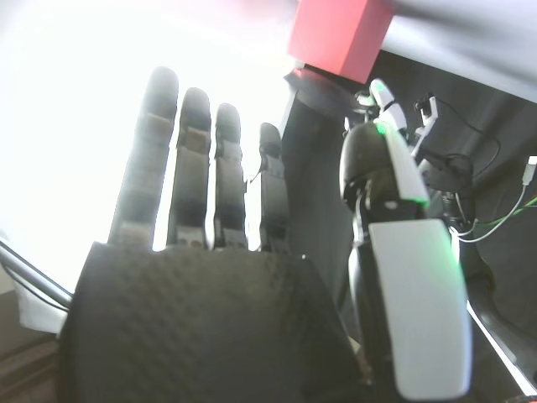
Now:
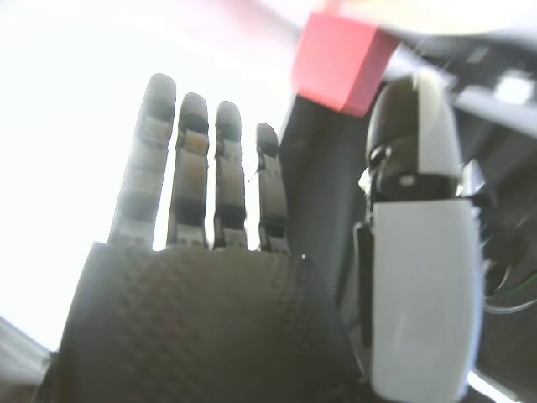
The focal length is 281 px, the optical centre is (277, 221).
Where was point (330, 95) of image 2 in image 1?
[327, 62]
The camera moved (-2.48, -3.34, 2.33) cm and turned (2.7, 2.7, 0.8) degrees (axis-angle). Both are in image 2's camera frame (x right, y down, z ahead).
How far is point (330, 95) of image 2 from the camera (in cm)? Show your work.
Match in image 1: (327, 62)
Lens distortion: small
Corrected for the turn = (327, 62) rotated by (-2.7, -2.7, -0.8) degrees = (310, 79)
Parallax in x = 310 - 330 = -20 px
Pixels from centre = 310 - 277 = 33 px
Depth = (focal length * move right - pixels from centre * move ahead) / parallax = (281 * (-2.48) - 33 * 2.33) / (-20) = (-696.88 - 76.89) / (-20) = -773.77 / (-20) = 38.7 cm
